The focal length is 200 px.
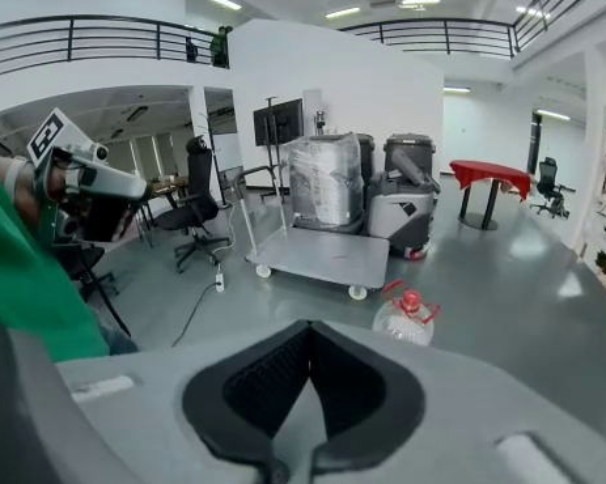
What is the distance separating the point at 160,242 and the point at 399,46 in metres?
5.779

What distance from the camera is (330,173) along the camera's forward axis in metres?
1.708

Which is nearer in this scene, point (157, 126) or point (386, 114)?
point (386, 114)

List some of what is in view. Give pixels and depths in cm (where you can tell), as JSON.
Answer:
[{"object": "cart", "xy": [322, 255], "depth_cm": 155.8}, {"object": "water jug", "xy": [407, 318]}]

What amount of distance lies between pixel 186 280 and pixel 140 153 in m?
6.926

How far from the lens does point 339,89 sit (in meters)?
2.583

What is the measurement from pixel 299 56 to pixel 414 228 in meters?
3.392

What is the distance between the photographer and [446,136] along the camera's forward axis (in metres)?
4.008

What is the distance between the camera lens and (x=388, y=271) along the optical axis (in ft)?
5.236

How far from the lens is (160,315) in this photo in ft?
4.340

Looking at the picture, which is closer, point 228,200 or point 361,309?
point 361,309

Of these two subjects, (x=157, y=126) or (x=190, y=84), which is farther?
(x=157, y=126)

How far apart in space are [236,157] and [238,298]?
4.191 metres

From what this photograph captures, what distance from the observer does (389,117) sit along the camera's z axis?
245.5 cm

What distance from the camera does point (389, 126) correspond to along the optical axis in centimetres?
252.6

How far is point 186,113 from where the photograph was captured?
499.0 centimetres

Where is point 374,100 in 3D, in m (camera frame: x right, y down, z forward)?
(1.080, -2.124, 2.424)

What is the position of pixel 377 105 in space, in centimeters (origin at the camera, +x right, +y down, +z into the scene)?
(112.2, -204.8, 245.0)
